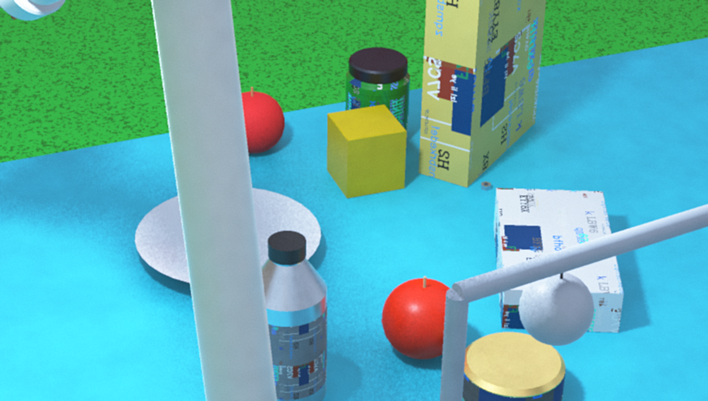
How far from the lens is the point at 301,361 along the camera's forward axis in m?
1.176

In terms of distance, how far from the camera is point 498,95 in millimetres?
1517

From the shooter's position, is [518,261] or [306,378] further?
[518,261]

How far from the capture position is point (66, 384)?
122.9 centimetres

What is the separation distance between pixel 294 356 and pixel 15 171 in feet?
1.613

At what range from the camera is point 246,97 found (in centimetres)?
154.4

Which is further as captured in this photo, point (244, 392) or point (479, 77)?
point (479, 77)

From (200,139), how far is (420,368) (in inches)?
19.61

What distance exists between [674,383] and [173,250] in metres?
0.476

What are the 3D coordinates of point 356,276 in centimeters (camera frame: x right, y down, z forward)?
(0.3, 7.0, 137.4)

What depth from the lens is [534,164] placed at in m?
1.558

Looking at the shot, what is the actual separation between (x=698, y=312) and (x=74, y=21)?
2.642 m

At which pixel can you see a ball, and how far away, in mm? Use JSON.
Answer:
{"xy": [557, 309], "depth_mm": 829}

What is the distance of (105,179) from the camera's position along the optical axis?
4.981 feet

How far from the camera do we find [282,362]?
1174mm

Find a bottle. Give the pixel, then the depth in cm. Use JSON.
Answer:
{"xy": [295, 319], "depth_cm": 115.3}

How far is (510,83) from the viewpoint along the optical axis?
60.59 inches

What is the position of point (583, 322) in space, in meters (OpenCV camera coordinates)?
(0.129, 0.069, 0.834)

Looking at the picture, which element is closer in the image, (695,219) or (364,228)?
(695,219)
